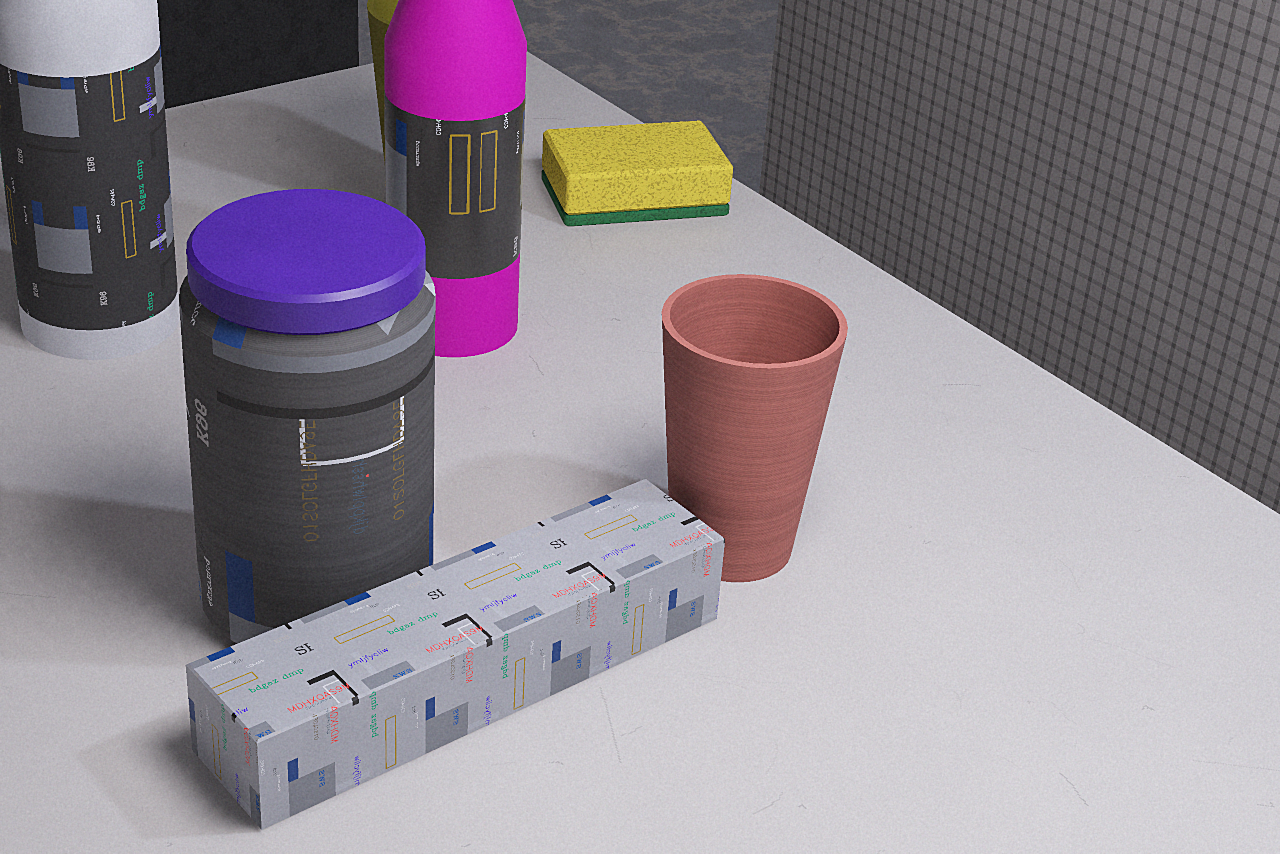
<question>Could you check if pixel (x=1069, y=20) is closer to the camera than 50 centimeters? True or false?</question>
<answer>false</answer>
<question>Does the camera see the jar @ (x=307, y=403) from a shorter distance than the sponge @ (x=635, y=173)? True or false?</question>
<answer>true</answer>
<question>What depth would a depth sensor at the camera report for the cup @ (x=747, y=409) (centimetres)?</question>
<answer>73.3 centimeters</answer>
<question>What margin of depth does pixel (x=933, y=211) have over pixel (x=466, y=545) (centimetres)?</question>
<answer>51.4 centimeters</answer>
